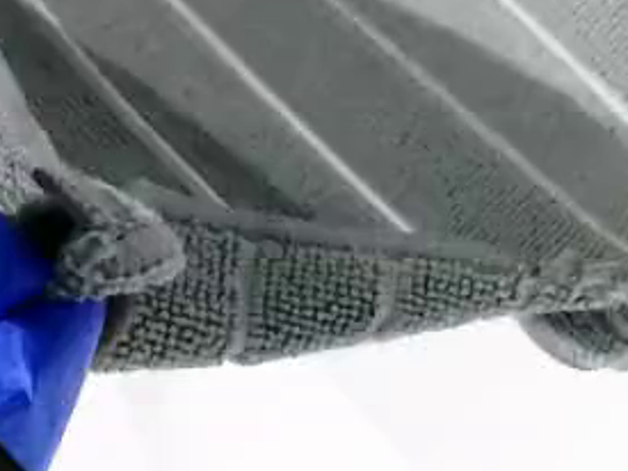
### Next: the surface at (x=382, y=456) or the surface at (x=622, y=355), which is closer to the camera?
The surface at (x=622, y=355).

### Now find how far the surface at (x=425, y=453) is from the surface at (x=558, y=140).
12.0 cm.

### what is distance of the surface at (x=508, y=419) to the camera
25.9 cm.

